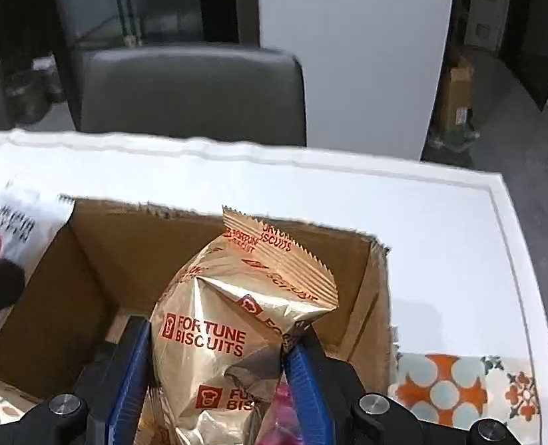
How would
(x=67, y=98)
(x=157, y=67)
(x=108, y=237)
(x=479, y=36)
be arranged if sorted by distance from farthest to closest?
(x=479, y=36) → (x=67, y=98) → (x=157, y=67) → (x=108, y=237)

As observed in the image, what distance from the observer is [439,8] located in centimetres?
104.3

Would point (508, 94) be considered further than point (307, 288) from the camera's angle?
Yes

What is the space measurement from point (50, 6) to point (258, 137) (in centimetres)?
124.9

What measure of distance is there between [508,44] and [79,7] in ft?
9.900

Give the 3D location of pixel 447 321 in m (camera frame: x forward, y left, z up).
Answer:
(0.378, -0.175, -0.098)

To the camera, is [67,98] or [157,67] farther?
[67,98]

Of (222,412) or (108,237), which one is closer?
(222,412)

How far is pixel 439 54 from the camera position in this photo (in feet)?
3.767

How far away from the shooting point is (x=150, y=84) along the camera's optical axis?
597 mm

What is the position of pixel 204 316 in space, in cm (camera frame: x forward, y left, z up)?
(10.2, 1.7, -2.4)

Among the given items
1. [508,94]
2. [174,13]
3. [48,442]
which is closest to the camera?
[48,442]

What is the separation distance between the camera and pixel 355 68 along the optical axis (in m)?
1.228

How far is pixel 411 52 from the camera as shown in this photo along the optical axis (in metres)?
1.159

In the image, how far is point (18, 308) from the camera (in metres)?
0.231

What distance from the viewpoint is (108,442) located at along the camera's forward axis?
6.7 cm

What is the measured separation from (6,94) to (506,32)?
132.89 inches

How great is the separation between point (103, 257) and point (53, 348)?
0.085 meters

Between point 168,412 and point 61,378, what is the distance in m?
0.251

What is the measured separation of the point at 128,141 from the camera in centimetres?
58.0

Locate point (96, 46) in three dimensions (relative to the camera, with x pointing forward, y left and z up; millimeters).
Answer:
(1393, 676, 694)

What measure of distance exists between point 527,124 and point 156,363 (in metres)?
2.563

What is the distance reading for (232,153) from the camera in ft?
1.839
